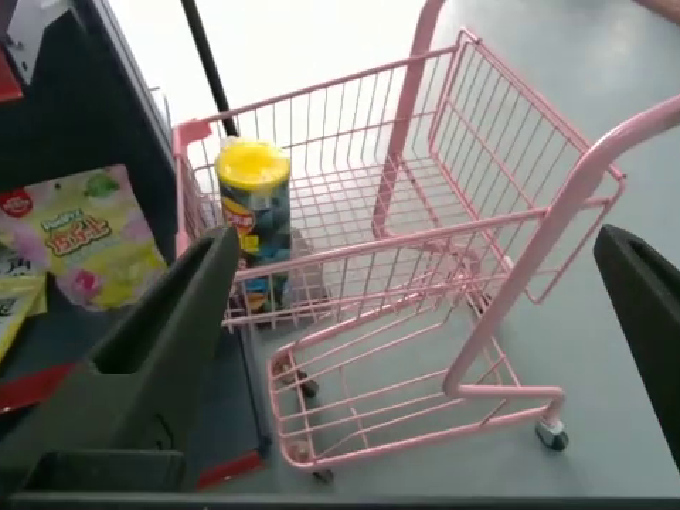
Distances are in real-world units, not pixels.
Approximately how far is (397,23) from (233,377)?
2.105 metres

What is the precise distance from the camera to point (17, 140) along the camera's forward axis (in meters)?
0.736

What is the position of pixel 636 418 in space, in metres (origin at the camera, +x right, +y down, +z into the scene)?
(0.709, 0.392, 1.056)

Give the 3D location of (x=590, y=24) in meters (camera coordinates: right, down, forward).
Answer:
(1.382, -1.276, 2.462)

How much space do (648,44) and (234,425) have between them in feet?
8.732

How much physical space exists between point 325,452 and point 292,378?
0.174 m

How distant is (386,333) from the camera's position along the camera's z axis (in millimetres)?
1236

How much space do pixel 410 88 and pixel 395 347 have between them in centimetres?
69.5

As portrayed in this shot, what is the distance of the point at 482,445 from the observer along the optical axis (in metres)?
1.056

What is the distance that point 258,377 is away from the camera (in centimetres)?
112.3

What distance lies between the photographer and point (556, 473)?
1004mm

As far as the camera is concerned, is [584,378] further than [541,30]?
No

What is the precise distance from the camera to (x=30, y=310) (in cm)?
71.9

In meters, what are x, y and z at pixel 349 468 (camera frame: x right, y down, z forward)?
(0.021, 0.482, 1.051)

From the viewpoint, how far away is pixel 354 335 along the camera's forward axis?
4.027 feet

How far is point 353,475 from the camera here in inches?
40.96

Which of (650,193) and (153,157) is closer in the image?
(153,157)

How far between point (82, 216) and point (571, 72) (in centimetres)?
226.0

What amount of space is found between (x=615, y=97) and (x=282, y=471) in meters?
2.055

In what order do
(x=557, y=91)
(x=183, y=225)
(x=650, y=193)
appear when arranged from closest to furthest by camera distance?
(x=183, y=225) < (x=650, y=193) < (x=557, y=91)

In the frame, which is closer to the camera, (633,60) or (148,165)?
(148,165)

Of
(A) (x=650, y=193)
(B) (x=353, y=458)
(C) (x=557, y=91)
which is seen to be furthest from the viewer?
(C) (x=557, y=91)

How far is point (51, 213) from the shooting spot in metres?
0.629
